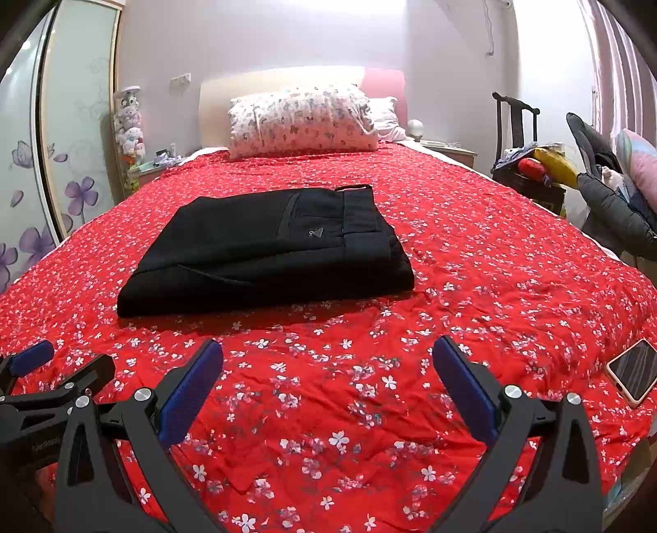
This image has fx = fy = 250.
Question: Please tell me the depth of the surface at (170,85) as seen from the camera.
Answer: 128.4 cm

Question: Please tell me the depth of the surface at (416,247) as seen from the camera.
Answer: 31.5 cm

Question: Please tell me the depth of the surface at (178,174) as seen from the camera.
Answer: 90.5 cm

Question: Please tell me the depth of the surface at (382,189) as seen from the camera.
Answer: 55.1 cm

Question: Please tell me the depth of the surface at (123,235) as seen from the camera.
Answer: 41.0 cm

